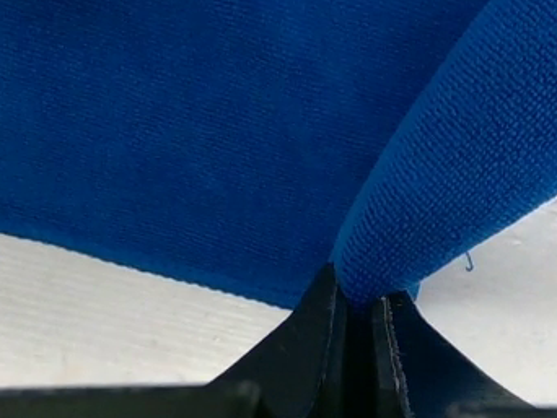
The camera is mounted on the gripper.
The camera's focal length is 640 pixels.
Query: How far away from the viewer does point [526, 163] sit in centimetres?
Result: 11.4 cm
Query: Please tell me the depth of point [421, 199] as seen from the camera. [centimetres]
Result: 12.0 cm
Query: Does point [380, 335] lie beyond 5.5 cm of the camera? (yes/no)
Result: yes
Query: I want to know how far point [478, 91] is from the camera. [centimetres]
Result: 11.4 cm
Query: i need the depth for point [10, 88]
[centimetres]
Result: 16.0 cm
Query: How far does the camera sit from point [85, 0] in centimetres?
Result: 15.0 cm
